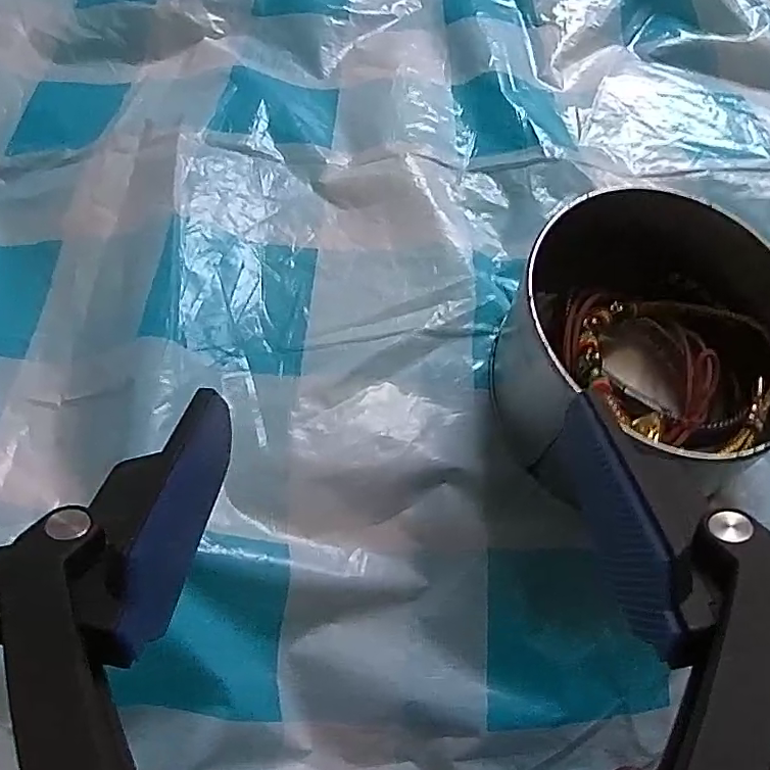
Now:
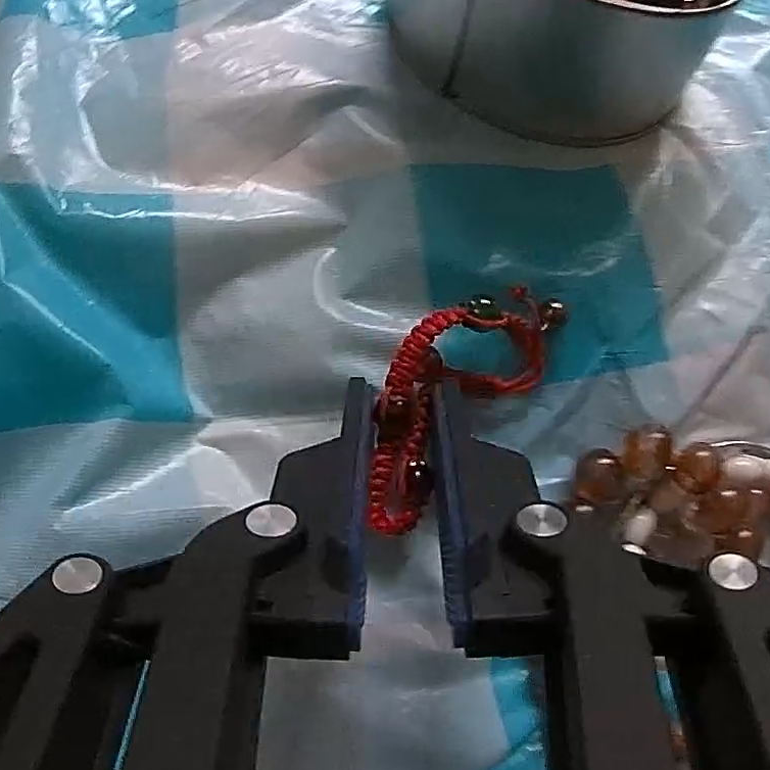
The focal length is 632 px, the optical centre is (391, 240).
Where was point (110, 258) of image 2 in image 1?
[232, 596]
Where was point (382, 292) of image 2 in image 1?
[448, 645]
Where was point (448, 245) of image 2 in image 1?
[510, 616]
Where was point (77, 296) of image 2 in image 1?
[202, 624]
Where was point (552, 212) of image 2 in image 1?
[599, 587]
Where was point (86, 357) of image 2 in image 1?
[202, 668]
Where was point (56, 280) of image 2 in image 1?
[187, 609]
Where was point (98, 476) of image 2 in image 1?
[205, 752]
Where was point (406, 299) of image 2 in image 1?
[467, 652]
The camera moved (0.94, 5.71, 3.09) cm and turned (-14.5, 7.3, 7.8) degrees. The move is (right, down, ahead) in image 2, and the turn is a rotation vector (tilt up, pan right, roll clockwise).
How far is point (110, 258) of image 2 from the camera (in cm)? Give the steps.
In image 1: (232, 596)
Lens distortion: too large to triangulate
Depth ≈ 12.4 cm
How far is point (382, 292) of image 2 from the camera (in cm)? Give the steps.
In image 1: (448, 645)
Lens distortion: too large to triangulate
Depth ≈ 13.9 cm
